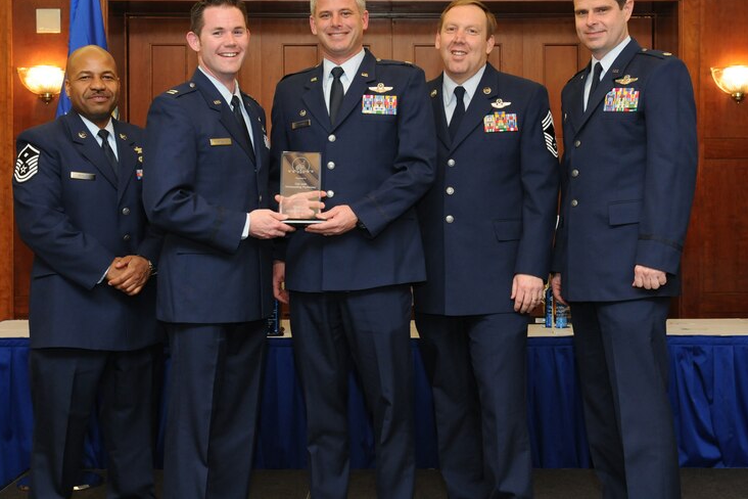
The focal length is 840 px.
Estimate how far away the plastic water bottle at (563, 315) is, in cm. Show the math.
Endpoints: (560, 303), (562, 328)
Real span ≈ 10.9 cm
Span in pixels = √((562 − 560)² + (328 − 303)²) = 25 px
Depth = focal length × real span ÷ span in pixels = 840 × 10.9 ÷ 25 = 366.2 cm
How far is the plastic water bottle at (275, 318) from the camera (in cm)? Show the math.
Endpoints: (274, 299), (276, 336)
Real span ≈ 15.2 cm
Span in pixels = √((276 − 274)² + (336 − 299)²) = 37 px
Depth = focal length × real span ÷ span in pixels = 840 × 15.2 ÷ 37 = 345.1 cm
